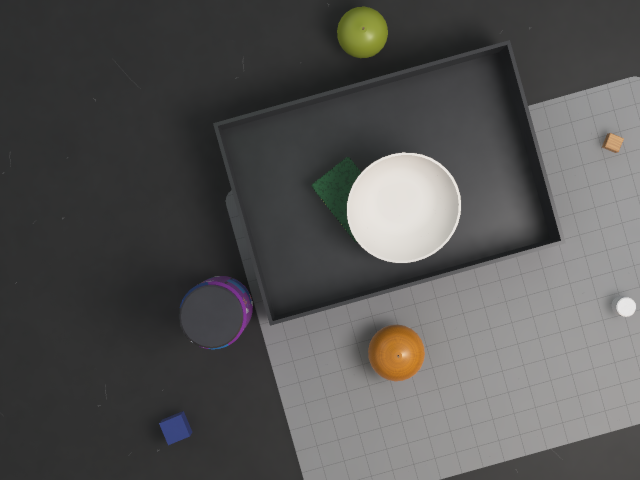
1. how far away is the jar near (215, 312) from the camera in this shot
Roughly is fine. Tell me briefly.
The depth is 1.4 meters.
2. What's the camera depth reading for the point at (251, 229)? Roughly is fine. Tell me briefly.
Depth: 1.6 meters.
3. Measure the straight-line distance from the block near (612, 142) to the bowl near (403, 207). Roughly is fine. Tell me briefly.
Looks like 0.3 meters.
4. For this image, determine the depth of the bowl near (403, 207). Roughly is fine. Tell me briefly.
I'd say 1.5 meters.
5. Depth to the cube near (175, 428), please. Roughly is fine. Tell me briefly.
It's roughly 1.6 meters from the lens.
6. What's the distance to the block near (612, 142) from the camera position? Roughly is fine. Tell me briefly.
Its depth is about 1.6 meters.
